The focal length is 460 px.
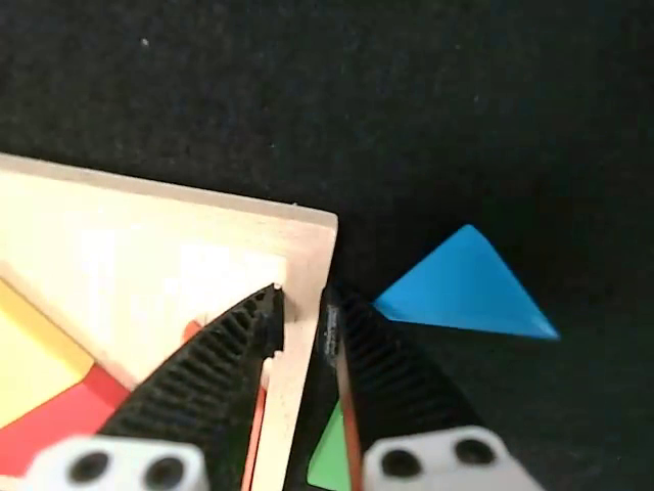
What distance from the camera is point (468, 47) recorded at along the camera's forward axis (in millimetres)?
93

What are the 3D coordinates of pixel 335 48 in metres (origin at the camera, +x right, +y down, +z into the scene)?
(0.000, -0.040, 0.094)

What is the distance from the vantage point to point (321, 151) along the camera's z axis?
0.104m

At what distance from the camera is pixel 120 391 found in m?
0.133

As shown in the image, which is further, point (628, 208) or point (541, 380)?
point (541, 380)

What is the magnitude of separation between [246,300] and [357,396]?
3.9 centimetres

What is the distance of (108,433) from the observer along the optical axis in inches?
3.13

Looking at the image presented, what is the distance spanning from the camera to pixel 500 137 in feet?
0.332

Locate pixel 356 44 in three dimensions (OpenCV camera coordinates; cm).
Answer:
(0.4, -4.1, 9.3)

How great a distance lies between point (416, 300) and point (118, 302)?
0.257 feet

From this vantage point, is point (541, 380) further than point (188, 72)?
Yes

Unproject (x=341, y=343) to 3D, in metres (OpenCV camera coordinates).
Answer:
(0.001, 0.022, 0.104)

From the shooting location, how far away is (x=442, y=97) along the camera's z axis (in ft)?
0.320

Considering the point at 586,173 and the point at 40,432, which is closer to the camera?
the point at 586,173

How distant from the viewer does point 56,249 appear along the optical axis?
0.380 feet

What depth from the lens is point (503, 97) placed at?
9.7cm

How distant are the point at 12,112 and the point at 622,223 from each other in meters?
0.142

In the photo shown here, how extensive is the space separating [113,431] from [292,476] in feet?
0.313

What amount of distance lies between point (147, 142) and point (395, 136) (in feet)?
0.183

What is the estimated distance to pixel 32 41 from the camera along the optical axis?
9.5 centimetres

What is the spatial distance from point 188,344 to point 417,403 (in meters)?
0.049
